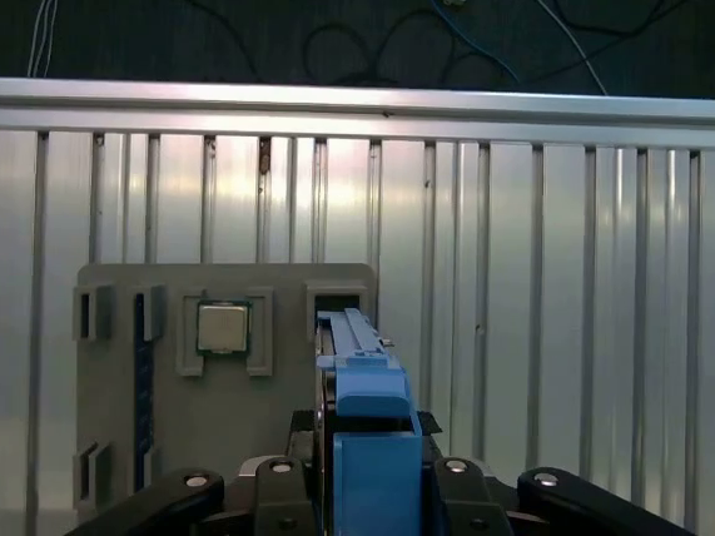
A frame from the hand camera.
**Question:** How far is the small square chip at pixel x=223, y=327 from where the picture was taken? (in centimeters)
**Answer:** 33.4 centimeters

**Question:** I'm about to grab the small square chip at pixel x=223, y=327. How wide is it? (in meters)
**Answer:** 0.033 meters

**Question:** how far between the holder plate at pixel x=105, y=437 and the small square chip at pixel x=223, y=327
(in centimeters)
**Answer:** 11.6 centimeters

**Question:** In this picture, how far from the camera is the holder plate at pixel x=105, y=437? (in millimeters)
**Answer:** 344 millimeters

